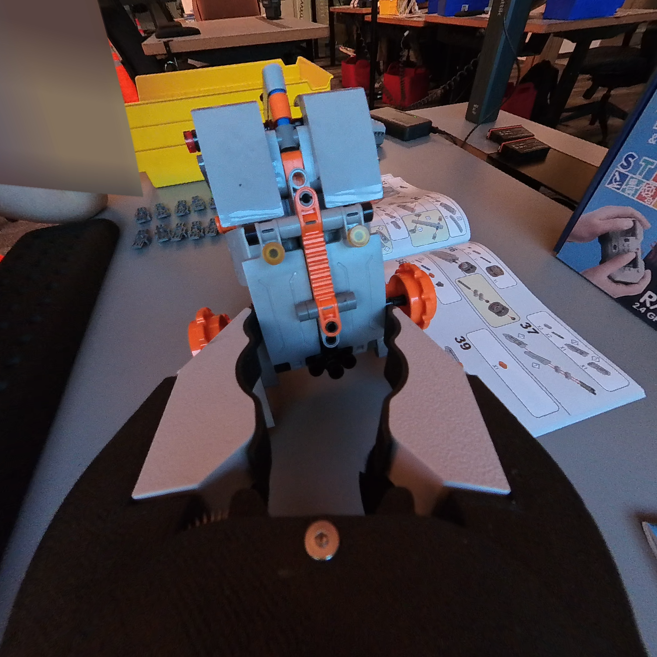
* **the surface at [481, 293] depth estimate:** 0.246 metres
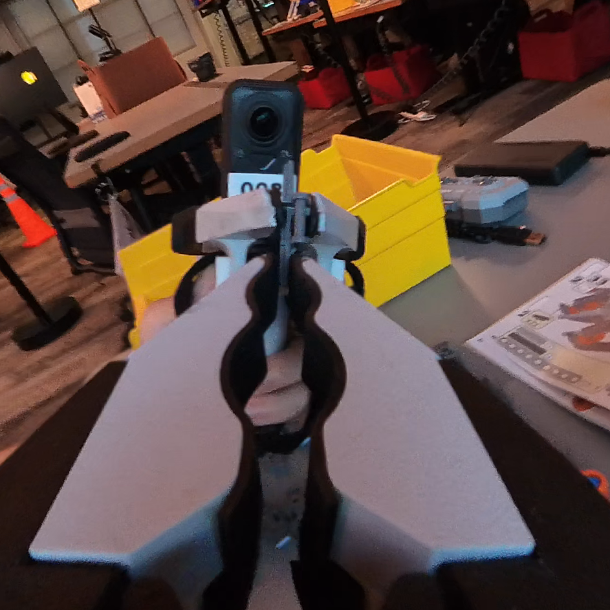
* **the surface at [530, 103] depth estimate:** 2.755 metres
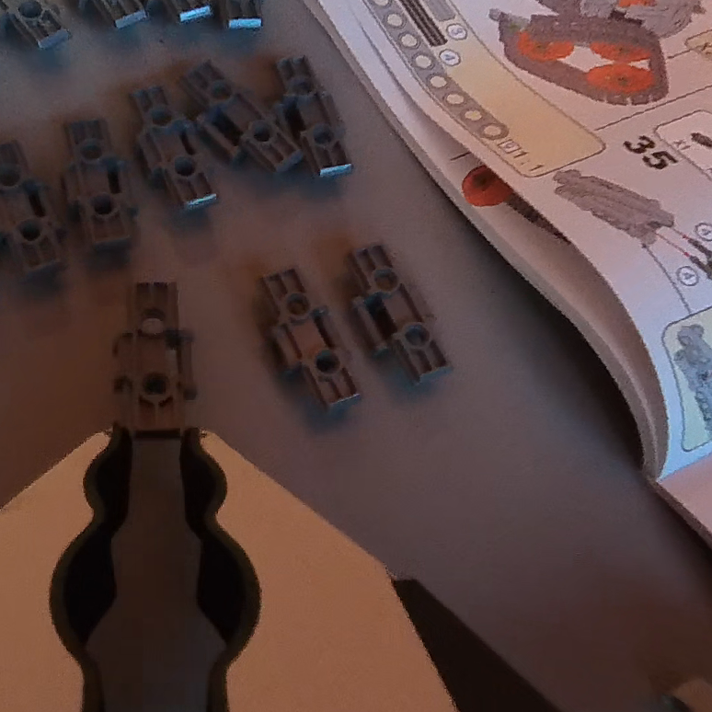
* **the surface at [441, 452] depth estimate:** 0.186 metres
